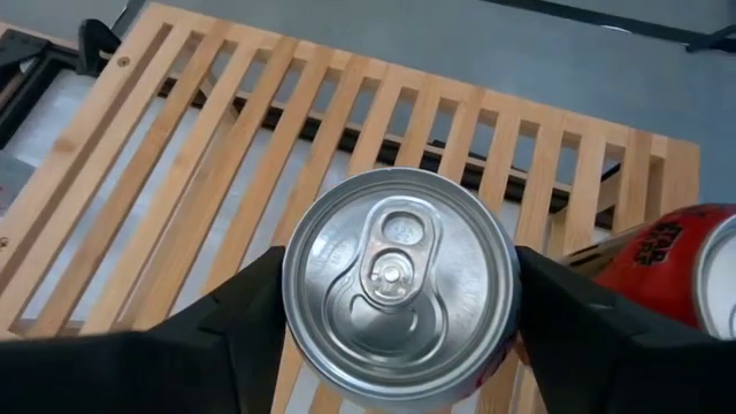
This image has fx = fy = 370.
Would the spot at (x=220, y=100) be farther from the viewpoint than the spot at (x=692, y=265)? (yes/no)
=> Yes.
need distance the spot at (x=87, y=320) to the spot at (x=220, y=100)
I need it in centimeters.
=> About 15.8 cm.
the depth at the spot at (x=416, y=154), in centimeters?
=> About 23.9 cm.
